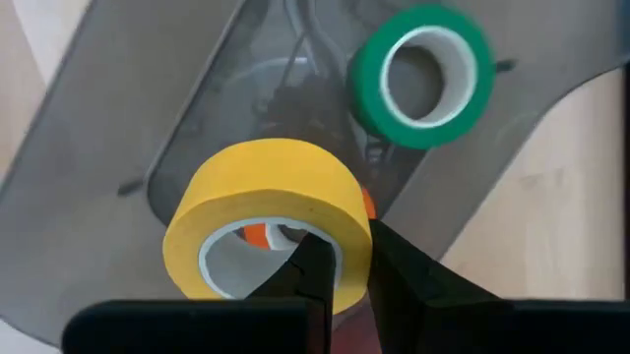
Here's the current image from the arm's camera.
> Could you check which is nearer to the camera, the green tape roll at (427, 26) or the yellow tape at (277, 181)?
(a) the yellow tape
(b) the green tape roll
(a)
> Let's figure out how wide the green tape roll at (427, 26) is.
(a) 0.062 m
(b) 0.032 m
(a)
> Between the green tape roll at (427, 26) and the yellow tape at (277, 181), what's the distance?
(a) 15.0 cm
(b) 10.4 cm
(b)
